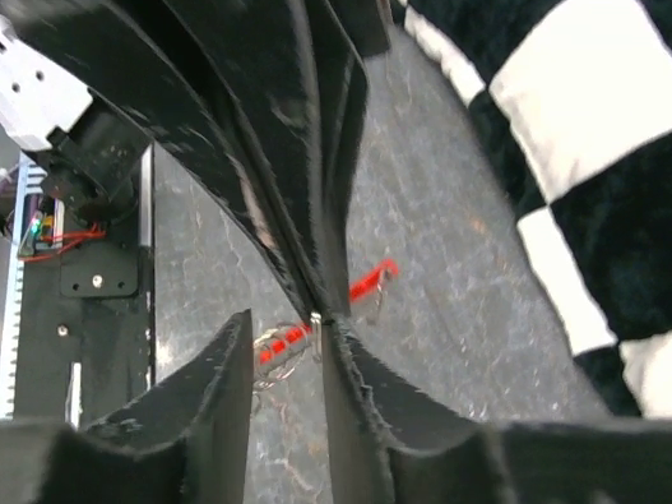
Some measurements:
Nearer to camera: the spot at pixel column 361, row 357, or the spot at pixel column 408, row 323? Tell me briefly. The spot at pixel column 361, row 357, it seems.
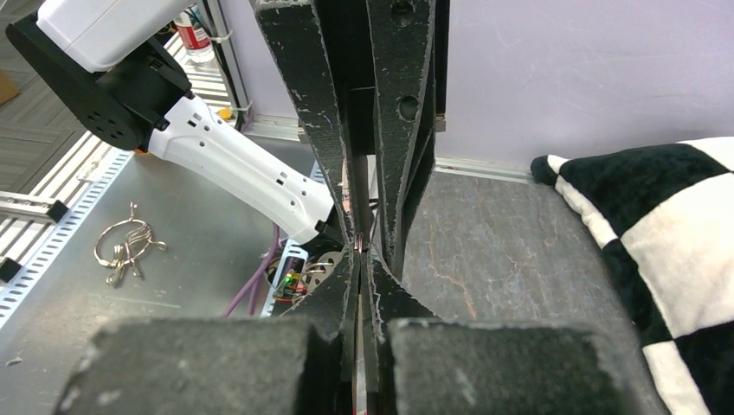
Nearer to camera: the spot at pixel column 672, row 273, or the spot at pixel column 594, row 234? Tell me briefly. The spot at pixel column 672, row 273, it seems.
